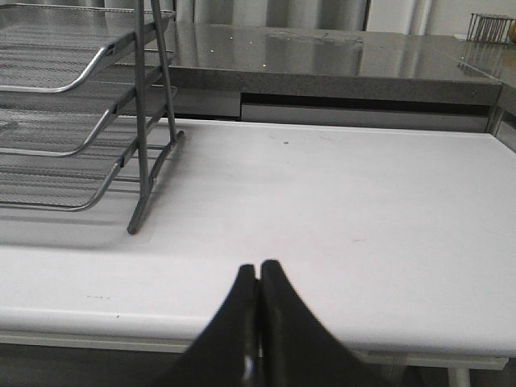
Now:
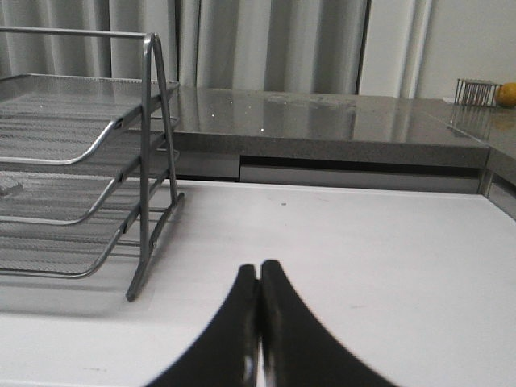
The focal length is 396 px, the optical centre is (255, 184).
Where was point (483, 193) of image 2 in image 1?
[491, 131]
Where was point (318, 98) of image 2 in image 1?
[323, 34]
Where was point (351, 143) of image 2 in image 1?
[358, 80]
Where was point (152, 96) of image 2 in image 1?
[146, 23]
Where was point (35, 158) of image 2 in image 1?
[24, 85]
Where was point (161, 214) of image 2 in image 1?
[160, 151]
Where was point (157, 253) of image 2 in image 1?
[157, 189]
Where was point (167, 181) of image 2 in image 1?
[165, 120]
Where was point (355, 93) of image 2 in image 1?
[363, 29]
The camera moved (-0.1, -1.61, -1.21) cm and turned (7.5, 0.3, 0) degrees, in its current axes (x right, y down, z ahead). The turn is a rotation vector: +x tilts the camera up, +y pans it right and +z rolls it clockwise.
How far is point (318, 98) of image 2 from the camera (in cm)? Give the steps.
Match in image 1: (323, 34)
Lens distortion: small
Corrected for the turn = (323, 34) rotated by (-7.5, -0.3, 0) degrees = (318, 91)
Parallax in y = 91 - 98 = -7 px, too small to triangulate
Estimated depth: about 116.7 cm
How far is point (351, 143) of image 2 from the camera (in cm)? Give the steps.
Match in image 1: (358, 80)
Lens distortion: small
Corrected for the turn = (358, 80) rotated by (-7.5, -0.3, 0) degrees = (353, 134)
Parallax in y = 134 - 143 = -9 px, too small to triangulate
Estimated depth: about 72.3 cm
